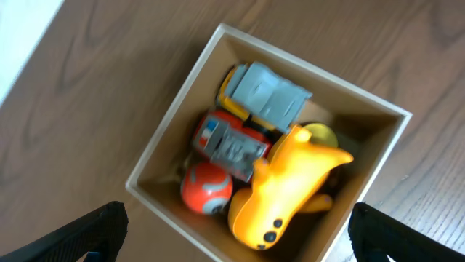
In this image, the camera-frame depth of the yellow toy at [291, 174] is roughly 216 mm.
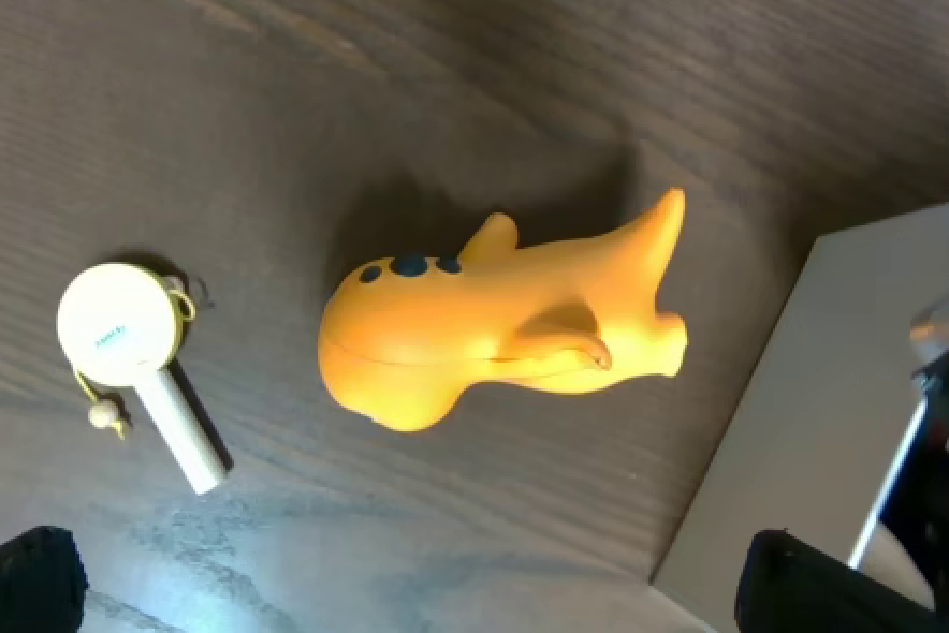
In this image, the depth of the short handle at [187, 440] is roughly 286 mm.
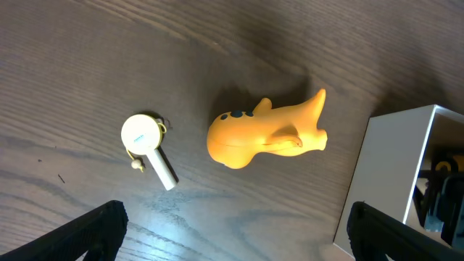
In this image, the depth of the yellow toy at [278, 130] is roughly 258 mm.
